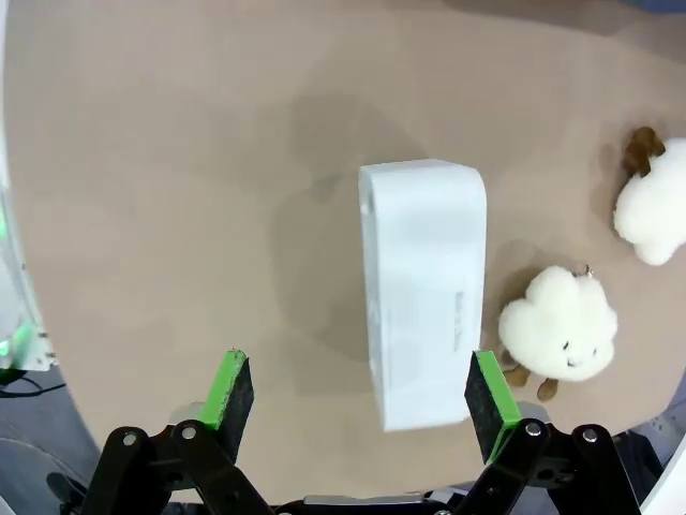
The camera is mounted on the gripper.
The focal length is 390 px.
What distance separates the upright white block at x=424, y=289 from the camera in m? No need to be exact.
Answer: 0.16 m or so.
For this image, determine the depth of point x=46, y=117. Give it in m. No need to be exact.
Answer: About 0.19 m.
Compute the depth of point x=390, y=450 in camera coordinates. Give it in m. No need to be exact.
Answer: Approximately 0.28 m.
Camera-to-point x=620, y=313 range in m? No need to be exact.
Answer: The camera is 0.26 m from point x=620, y=313.
